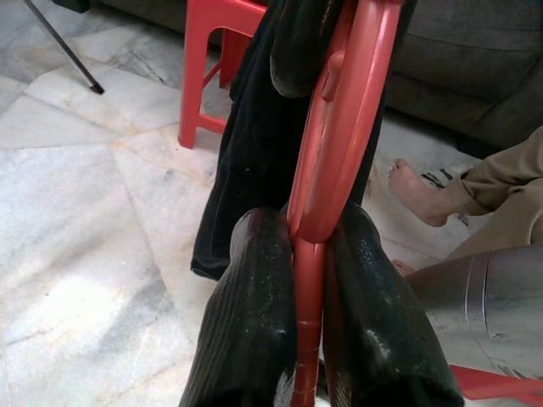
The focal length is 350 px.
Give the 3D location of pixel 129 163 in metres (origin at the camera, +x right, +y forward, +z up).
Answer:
(-0.391, 0.905, 0.108)

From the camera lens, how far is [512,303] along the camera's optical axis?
0.24 metres

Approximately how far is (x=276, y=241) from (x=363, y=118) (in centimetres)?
3.0

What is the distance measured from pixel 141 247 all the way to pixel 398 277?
79.8cm

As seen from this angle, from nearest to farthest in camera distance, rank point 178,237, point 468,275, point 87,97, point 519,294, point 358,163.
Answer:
1. point 358,163
2. point 519,294
3. point 468,275
4. point 178,237
5. point 87,97

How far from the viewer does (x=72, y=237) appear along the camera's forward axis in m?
0.77

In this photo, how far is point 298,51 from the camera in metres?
0.08

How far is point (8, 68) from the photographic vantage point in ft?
3.33

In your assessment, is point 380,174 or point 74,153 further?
point 380,174

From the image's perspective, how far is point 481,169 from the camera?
0.62m

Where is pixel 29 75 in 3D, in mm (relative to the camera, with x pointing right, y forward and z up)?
(-742, 1015, 385)

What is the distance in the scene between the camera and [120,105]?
1008 mm

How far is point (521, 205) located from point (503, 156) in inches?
3.84

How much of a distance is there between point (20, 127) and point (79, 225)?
363mm

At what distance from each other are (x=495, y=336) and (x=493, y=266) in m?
0.05

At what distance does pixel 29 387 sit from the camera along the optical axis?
0.61 m

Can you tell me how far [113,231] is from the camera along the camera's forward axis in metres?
0.80

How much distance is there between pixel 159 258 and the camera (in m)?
0.78

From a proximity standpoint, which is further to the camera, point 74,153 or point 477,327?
point 74,153

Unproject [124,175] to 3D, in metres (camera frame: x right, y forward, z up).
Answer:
(-0.394, 0.880, 0.073)

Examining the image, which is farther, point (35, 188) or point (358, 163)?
point (35, 188)

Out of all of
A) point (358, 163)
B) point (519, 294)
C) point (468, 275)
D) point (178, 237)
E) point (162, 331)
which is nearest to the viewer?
point (358, 163)
